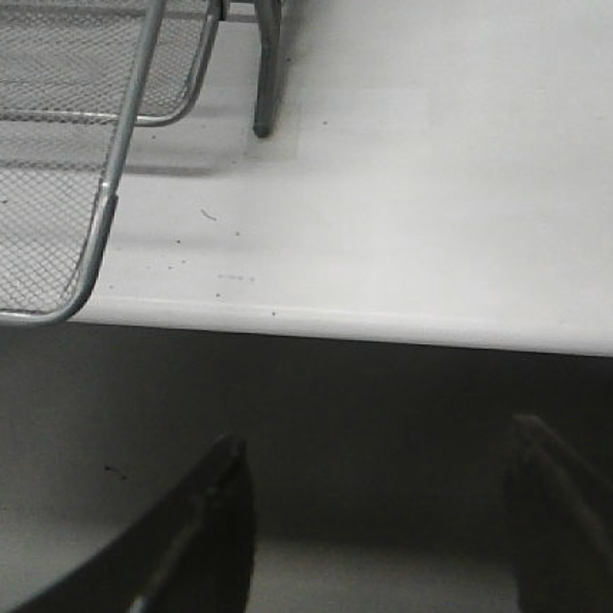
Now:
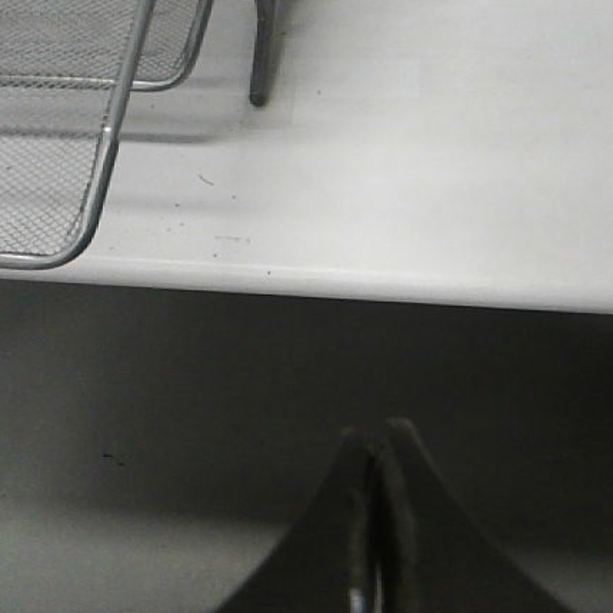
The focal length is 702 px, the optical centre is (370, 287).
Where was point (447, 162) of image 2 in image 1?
[457, 197]
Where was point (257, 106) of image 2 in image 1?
[261, 137]
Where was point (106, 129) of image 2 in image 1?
[105, 183]
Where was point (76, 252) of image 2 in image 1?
[73, 310]
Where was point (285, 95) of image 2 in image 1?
[289, 125]
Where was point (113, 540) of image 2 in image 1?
hidden
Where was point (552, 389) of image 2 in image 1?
[558, 402]
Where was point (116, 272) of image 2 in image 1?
[116, 311]
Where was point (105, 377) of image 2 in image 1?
[107, 389]
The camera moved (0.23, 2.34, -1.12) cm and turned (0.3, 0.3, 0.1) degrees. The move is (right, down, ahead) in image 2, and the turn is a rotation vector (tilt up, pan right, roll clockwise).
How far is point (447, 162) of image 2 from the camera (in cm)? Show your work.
Match in image 1: (457, 197)
Lens distortion: small
Without the rotation = (457, 197) rotated by (-0.3, -0.3, -0.1) degrees = (453, 201)
Disparity in y = 201 - 162 = 39 px
Pixels from centre = 201 - 287 = -86 px
Depth = (focal length * move down - pixels from centre * move ahead) / disparity = (702 * 2.34 - (-86) * (-1.12)) / 39 = (1642.68 - 96.32) / 39 = 1546.36 / 39 = 39.7 cm
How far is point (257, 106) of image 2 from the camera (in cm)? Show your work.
Match in image 1: (261, 137)
Lens distortion: small
Without the rotation = (261, 137) rotated by (-0.3, -0.3, -0.1) degrees = (257, 141)
Disparity in y = 141 - 106 = 35 px
Pixels from centre = 141 - 287 = -146 px
Depth = (focal length * move down - pixels from centre * move ahead) / disparity = (702 * 2.34 - (-146) * (-1.12)) / 35 = (1642.68 - 163.52) / 35 = 1479.16 / 35 = 42.3 cm
